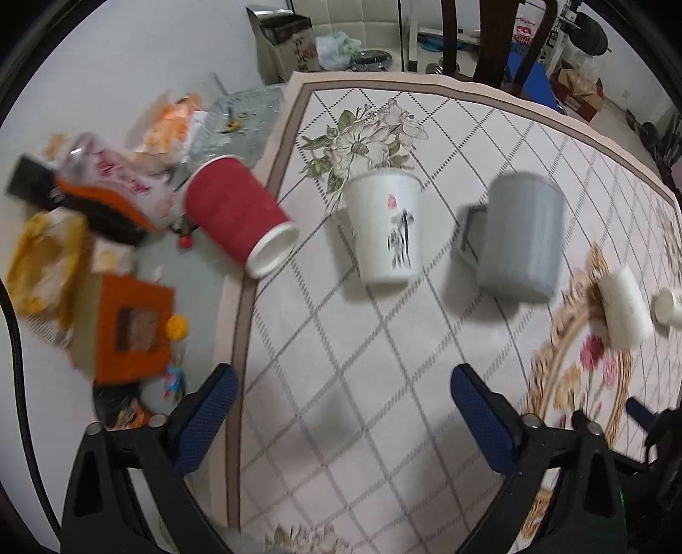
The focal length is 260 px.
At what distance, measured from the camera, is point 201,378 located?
273mm

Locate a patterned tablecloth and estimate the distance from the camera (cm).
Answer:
(341, 383), 24.6 cm

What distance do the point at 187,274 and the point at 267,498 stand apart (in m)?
0.30

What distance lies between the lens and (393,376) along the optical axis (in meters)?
0.24

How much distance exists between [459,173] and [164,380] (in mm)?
450

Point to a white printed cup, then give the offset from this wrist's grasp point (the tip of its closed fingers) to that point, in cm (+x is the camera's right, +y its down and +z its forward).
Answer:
(388, 230), offset (3.5, -8.1, 7.0)

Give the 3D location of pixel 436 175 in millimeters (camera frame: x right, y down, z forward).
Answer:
(105, -127, 263)

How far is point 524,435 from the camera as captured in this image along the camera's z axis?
62 mm

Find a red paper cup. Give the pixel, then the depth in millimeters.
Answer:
(239, 217), 217 millimeters

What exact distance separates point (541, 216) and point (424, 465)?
263 millimetres

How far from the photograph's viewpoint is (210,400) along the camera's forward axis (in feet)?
0.30

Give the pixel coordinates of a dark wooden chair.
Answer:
[495,41]

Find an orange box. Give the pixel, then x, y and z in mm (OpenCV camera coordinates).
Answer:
(127, 323), at (-237, 38, 214)

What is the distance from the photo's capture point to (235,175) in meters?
0.22

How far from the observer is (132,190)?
0.724 feet

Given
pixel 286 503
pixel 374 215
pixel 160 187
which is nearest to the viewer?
pixel 374 215

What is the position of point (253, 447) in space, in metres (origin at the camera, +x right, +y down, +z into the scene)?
(-0.103, 0.182, 0.247)

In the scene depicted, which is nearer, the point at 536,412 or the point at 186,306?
the point at 536,412

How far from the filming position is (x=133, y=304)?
223 millimetres

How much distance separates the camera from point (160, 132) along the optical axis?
0.28 meters

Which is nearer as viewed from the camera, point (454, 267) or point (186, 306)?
point (454, 267)

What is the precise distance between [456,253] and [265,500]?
36.6 cm

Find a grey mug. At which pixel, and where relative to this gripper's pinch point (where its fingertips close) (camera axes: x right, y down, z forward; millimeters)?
(517,238), offset (137, -74, 39)
